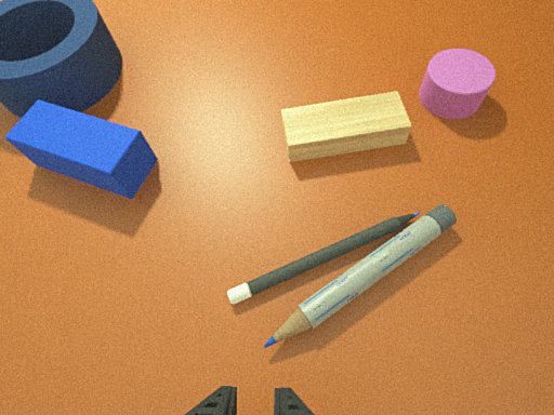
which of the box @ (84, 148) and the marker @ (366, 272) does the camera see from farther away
The box.

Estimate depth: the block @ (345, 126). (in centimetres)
I'd estimate 26.9cm.

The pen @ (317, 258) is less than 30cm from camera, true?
Yes

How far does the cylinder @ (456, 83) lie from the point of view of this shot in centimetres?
27.2cm or so.

